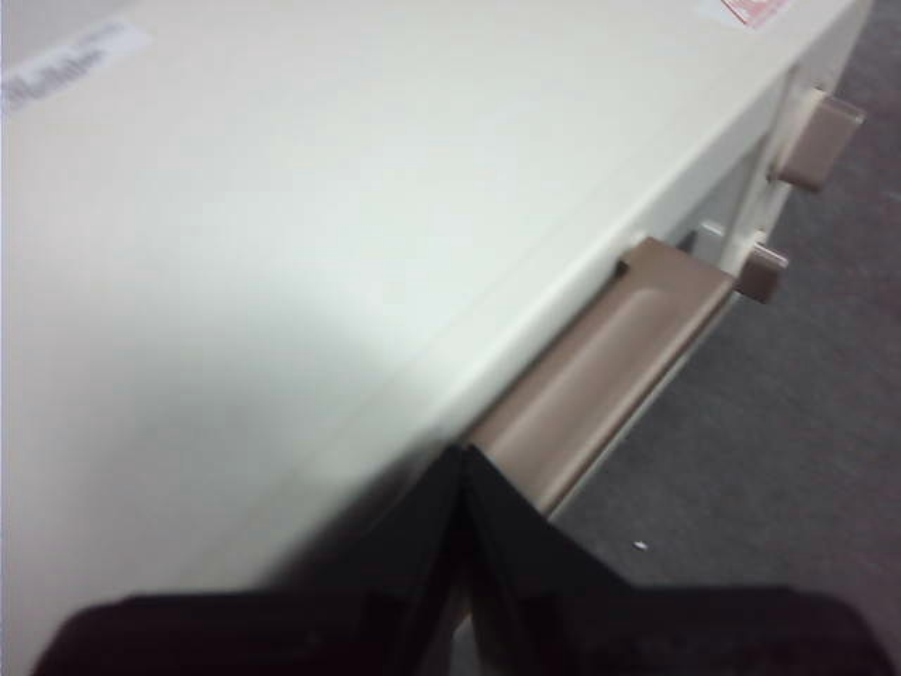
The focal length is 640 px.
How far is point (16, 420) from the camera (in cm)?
14.4
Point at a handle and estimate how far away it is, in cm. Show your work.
Pixel: (558, 416)
Edge pixels: (565, 330), (643, 399)
Apparent size = sqrt((643 - 565)^2 + (399 - 330)^2) = 104 px
Actual size ≈ 2.6 cm
Depth = focal length * actual size / apparent size = 640 * 2.6 / 104 = 16.0 cm
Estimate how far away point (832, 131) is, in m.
0.240
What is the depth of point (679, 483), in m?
0.334
